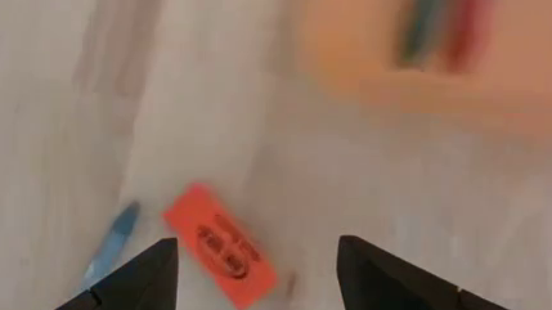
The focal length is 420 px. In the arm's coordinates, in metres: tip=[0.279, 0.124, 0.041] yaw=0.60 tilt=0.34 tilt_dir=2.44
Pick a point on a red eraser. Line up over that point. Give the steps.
Red eraser: pixel (218, 245)
Where the gripper would land: (257, 226)
Gap right in the picture ≈ -0.015 m
Gap up in the picture ≈ -0.007 m
Picture right, in the arm's axes = (cos(yaw), sin(yaw)) = (cos(0.60), sin(0.60)) = (0.825, 0.565)
Picture up, in the arm's axes = (-sin(yaw), cos(yaw)) = (-0.565, 0.825)
Move = gap right × picture right + gap up × picture up = -0.015 × (0.825, 0.565) + (-0.007) × (-0.565, 0.825) = (-0.008, -0.014) m
New position = tip + move = (0.279, 0.124) + (-0.008, -0.014) = (0.271, 0.110) m
Distance to move = √((-0.008)² + (-0.014)²) = 0.016 m
Lined up to begin with (within 0.02 m)? 0.016 < 0.02, so yes
